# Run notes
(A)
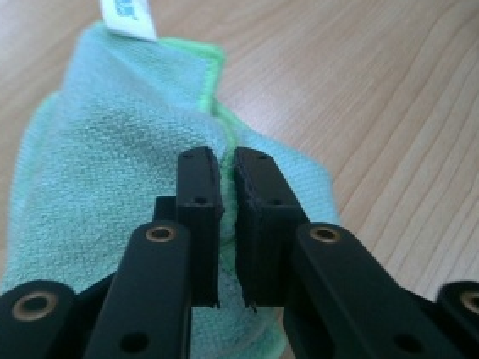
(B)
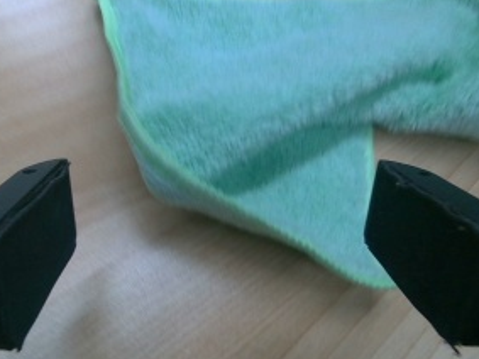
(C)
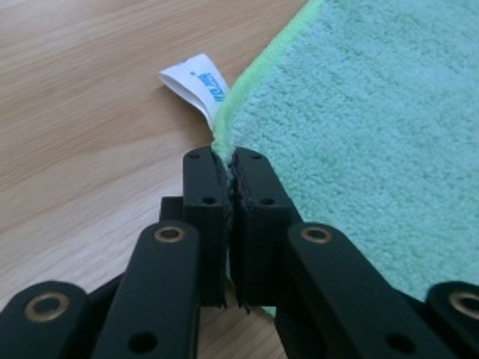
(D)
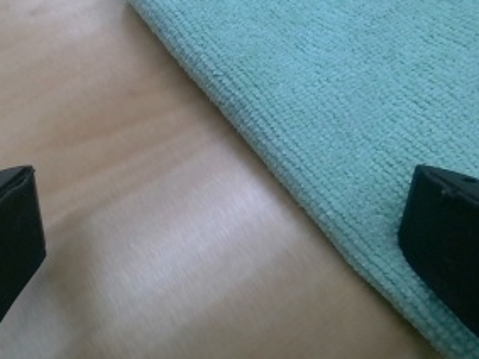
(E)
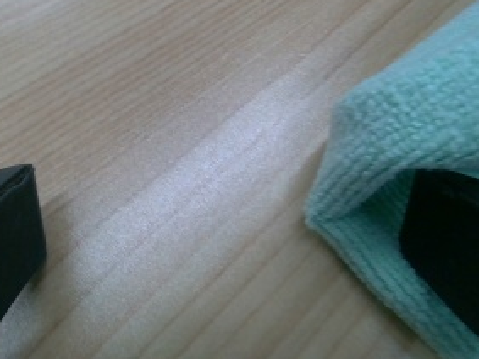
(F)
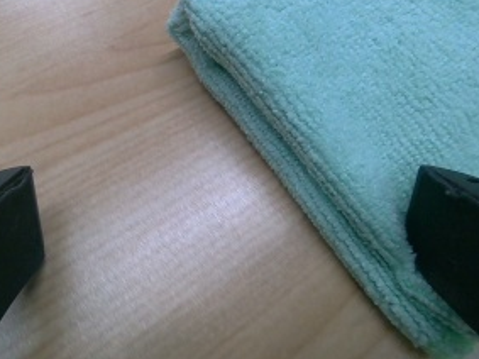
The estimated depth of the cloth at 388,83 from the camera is 100 mm.
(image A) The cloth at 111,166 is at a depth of 130 mm.
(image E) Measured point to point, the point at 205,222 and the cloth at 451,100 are 61 mm apart.
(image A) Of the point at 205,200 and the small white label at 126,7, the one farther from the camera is the small white label at 126,7.
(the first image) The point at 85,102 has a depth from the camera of 136 mm.
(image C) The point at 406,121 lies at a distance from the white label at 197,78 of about 74 mm.
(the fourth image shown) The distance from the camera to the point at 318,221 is 96 mm.
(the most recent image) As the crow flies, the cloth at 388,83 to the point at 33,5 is 119 mm.
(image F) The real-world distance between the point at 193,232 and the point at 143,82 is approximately 52 mm.
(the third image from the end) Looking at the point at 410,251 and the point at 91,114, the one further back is the point at 91,114.
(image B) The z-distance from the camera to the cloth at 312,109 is 180 mm.
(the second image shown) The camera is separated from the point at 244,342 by 135 mm.
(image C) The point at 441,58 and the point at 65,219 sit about 154 mm from each other.
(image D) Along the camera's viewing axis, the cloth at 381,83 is 111 mm out.
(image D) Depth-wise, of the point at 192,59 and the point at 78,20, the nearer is the point at 192,59.
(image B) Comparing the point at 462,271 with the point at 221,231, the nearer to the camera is the point at 462,271.
